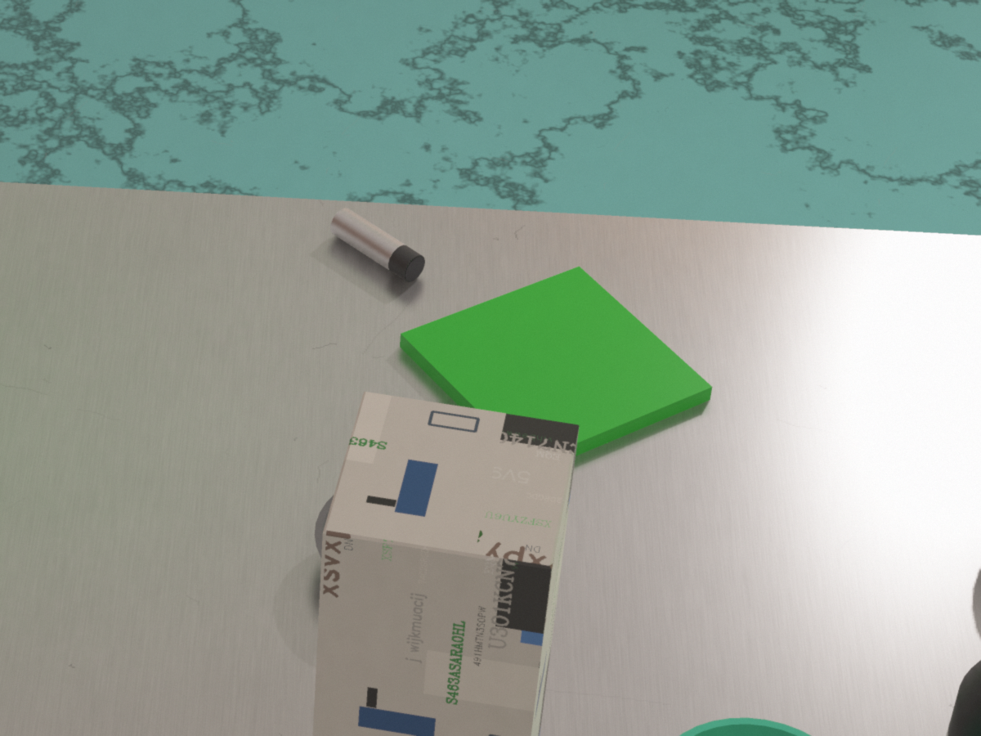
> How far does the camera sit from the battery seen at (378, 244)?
~1.28 m.
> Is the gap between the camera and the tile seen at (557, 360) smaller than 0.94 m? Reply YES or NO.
NO.
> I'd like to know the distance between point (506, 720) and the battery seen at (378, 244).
~0.44 m.
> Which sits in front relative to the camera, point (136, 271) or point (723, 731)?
Point (723, 731).
